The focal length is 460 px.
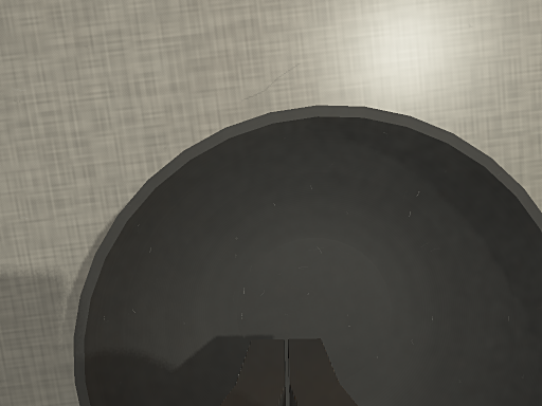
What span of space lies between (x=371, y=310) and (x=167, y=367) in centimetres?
7.6

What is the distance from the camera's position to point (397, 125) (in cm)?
12.6

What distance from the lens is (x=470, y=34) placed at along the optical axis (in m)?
0.166

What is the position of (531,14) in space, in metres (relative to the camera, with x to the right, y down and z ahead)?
(0.093, -0.067, 0.166)

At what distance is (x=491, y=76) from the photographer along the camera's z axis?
0.552ft

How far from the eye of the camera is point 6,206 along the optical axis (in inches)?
6.70

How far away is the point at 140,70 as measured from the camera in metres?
0.165

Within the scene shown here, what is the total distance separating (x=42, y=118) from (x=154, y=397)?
10.5 centimetres

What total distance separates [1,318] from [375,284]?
141 mm

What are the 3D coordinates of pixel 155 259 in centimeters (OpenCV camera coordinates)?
(-3.8, 1.8, 15.2)

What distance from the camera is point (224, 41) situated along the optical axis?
0.165 meters

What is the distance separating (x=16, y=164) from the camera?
0.553 ft

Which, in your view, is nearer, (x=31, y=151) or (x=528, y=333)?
(x=528, y=333)

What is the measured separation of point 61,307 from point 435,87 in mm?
161

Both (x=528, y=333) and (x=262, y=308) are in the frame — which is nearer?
(x=528, y=333)

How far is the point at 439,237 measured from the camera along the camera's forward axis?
161mm
